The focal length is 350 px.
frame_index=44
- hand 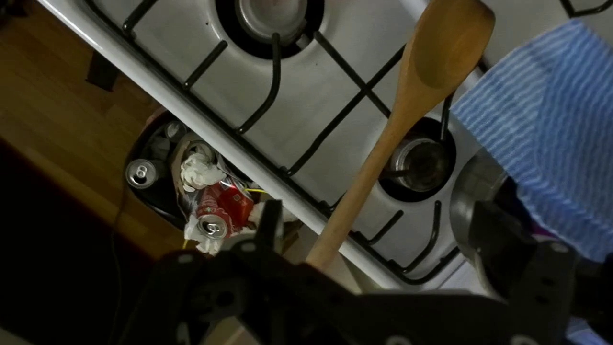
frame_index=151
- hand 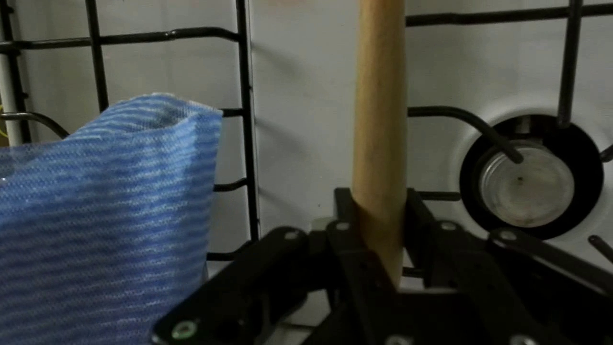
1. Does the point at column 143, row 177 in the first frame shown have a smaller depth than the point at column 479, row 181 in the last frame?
no
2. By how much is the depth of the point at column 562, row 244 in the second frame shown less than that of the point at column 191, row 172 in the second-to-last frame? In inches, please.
12.6
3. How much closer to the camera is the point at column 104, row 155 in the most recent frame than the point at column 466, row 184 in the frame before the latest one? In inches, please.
5.6
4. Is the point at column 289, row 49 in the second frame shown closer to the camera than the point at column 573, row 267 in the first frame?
no
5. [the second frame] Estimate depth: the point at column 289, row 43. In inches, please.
10.6
